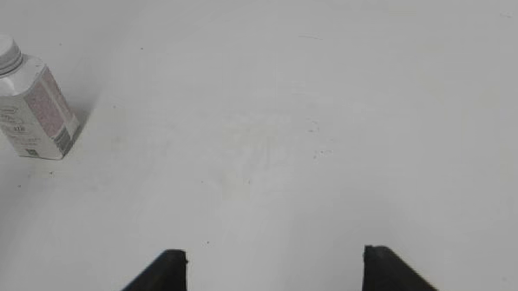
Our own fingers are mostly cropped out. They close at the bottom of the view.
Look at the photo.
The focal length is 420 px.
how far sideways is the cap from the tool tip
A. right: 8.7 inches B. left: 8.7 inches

B

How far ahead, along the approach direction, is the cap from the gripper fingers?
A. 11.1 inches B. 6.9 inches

A

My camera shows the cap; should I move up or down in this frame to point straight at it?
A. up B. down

A

